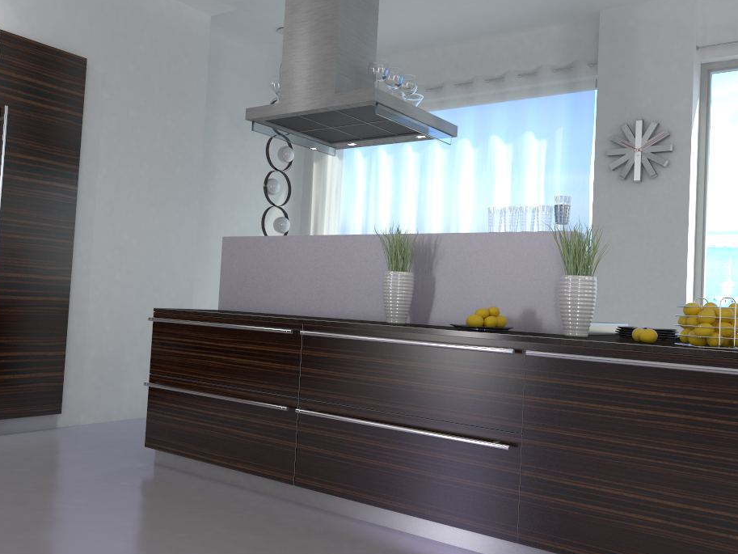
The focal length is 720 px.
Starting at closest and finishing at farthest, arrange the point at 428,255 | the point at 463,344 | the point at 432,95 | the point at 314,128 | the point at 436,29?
the point at 463,344, the point at 428,255, the point at 314,128, the point at 436,29, the point at 432,95

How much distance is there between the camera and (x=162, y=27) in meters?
5.42

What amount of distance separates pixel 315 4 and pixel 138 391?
9.99 ft

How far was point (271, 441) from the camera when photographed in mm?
3396

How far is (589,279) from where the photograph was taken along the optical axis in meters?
2.88

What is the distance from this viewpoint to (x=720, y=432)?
2.28 m

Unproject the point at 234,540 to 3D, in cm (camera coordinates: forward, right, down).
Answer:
(279, -52, 102)

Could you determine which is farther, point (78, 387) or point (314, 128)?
point (78, 387)

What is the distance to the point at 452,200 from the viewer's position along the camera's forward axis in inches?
269

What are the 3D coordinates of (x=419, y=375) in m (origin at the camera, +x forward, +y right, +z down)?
(2.94, 0.21, 0.40)

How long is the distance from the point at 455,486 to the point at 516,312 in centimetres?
84

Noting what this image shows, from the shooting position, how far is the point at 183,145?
5611 mm

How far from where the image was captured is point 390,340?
2.97 metres

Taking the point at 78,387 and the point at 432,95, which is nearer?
the point at 78,387

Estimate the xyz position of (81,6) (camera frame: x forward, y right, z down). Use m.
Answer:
(4.87, -1.97, -1.85)

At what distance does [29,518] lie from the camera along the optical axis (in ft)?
9.58

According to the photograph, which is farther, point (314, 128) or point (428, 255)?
point (314, 128)

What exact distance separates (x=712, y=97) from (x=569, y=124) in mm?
1121

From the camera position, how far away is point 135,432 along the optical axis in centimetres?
479

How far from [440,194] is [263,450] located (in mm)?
3994

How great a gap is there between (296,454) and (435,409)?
787 millimetres

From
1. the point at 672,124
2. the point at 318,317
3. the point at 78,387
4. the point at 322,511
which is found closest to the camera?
the point at 322,511

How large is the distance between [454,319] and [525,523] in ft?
3.43
